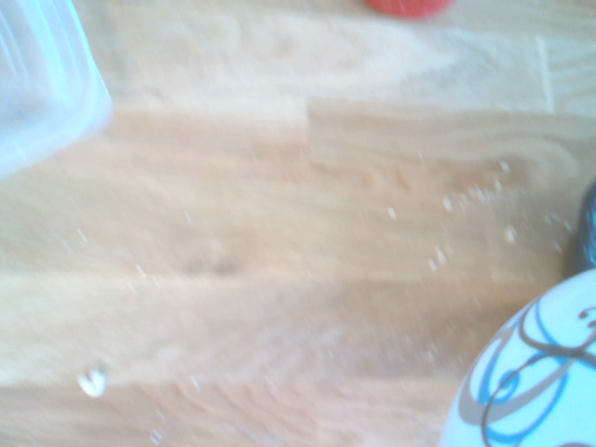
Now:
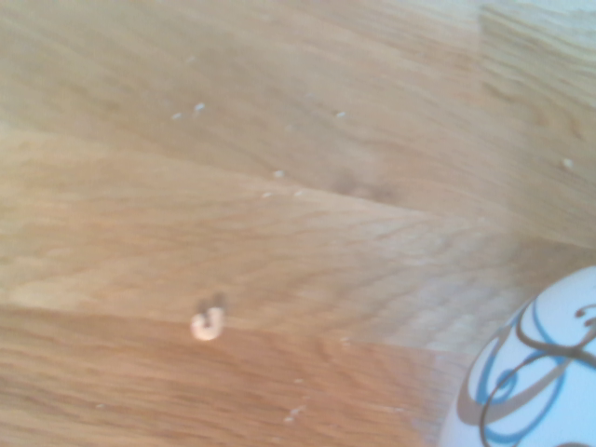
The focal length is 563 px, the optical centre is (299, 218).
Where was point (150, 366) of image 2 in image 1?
[54, 415]
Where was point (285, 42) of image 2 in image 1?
[140, 173]
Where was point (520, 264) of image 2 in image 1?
[348, 303]
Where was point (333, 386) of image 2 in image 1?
[188, 415]
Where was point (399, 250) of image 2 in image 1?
[240, 309]
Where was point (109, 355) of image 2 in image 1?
[27, 411]
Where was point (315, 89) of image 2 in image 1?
[166, 203]
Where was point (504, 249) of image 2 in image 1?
[333, 293]
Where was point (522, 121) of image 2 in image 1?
[350, 187]
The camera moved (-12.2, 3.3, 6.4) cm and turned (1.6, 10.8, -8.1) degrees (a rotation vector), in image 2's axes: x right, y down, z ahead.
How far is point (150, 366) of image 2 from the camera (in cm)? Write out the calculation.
Match in image 1: (54, 415)
Lens distortion: small
Without the rotation = (54, 415) rotated by (-1.6, -10.8, 8.1) degrees = (-120, 407)
Disparity in x = -120 − 150 = -270 px
Pixels from centre = -120 − 299 = -419 px
Depth = (focal length × move right − pixels from centre × move ahead) ÷ disparity = (563 × (-12.2) − (-419) × 6.4) ÷ (-270) = (-6868.6 − (-2681.6)) ÷ (-270) = -4187 ÷ (-270) = 15.5 cm
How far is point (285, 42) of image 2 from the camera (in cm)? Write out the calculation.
Match in image 1: (140, 173)
Lens distortion: small
Without the rotation = (140, 173) rotated by (-1.6, -10.8, 8.1) degrees = (26, 155)
Disparity in x = 26 − 285 = -259 px
Pixels from centre = 26 − 299 = -273 px
Depth = (focal length × move right − pixels from centre × move ahead) ÷ disparity = (563 × (-12.2) − (-273) × 6.4) ÷ (-259) = (-6868.6 − (-1747.2)) ÷ (-259) = -5121.4 ÷ (-259) = 19.8 cm
